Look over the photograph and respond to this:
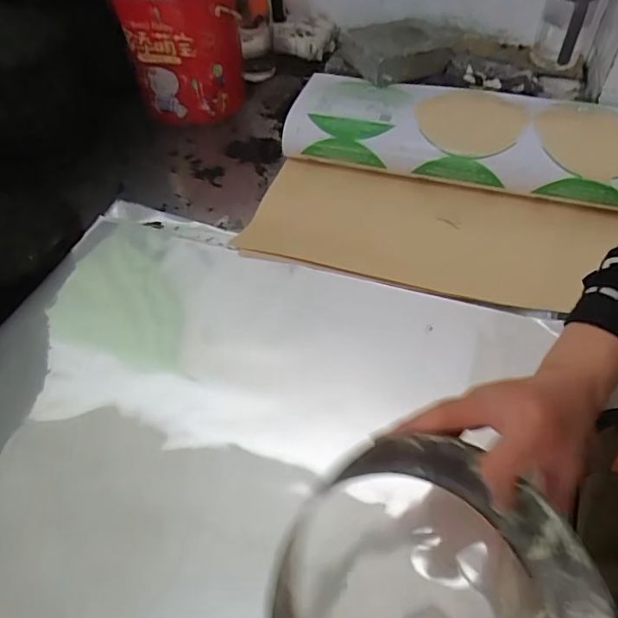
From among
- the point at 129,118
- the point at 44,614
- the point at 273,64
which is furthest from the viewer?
the point at 273,64

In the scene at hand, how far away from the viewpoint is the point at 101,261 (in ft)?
2.027

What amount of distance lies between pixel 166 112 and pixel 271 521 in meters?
0.654

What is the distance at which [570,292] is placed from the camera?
64.6 cm

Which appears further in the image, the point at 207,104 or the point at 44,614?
the point at 207,104

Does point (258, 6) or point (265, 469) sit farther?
point (258, 6)

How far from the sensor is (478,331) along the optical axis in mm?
521

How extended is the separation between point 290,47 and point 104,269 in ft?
1.965

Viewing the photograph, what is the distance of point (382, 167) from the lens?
2.293ft

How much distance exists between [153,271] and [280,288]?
15.7 centimetres

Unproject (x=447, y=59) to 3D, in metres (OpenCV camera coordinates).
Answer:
(0.231, -0.414, 0.821)

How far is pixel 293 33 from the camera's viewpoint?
952mm

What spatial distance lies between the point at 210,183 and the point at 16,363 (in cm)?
33.7

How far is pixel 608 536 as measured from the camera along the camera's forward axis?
35.2cm

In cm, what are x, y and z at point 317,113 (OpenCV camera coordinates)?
(1.2, -27.9, 71.6)

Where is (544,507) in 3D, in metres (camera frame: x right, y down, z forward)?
(0.144, 0.122, 0.302)

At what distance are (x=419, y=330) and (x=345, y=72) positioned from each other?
51.4 centimetres

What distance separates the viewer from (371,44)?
770 millimetres

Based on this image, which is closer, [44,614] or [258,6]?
[44,614]

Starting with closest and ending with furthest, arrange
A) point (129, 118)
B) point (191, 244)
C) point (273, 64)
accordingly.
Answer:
point (191, 244)
point (129, 118)
point (273, 64)

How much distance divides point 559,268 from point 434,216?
0.586 ft

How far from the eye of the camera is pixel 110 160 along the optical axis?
2.402ft

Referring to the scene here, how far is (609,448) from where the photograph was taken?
0.400 meters
